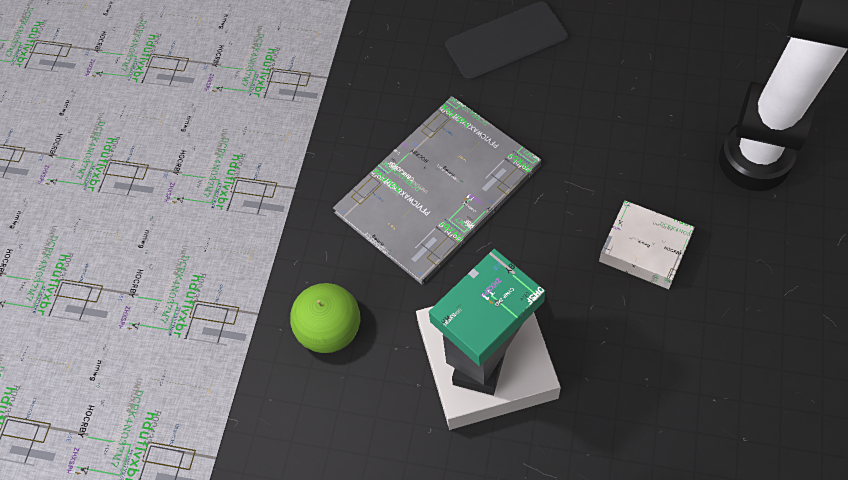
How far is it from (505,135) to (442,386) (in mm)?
337

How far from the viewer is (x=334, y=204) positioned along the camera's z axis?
1.14 m

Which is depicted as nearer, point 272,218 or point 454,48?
point 454,48

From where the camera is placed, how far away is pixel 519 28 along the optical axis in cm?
123.5

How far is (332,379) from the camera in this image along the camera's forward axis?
103.9 centimetres

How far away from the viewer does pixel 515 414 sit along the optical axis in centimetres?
100.8

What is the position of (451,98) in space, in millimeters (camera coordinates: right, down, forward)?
(34, -177, 1185)

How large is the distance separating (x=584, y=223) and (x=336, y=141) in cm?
32.3

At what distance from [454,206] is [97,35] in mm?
1396

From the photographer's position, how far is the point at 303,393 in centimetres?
103.4

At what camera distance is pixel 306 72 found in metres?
2.09

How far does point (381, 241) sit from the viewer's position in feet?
3.61

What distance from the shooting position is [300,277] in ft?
3.61

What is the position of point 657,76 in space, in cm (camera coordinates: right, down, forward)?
(29.5, -20.6, 119.6)

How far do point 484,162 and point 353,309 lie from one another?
255 millimetres

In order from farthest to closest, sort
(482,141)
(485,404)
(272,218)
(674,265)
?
(272,218) → (482,141) → (674,265) → (485,404)

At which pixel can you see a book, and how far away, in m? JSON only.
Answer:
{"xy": [437, 189], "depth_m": 1.126}

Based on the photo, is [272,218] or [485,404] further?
[272,218]
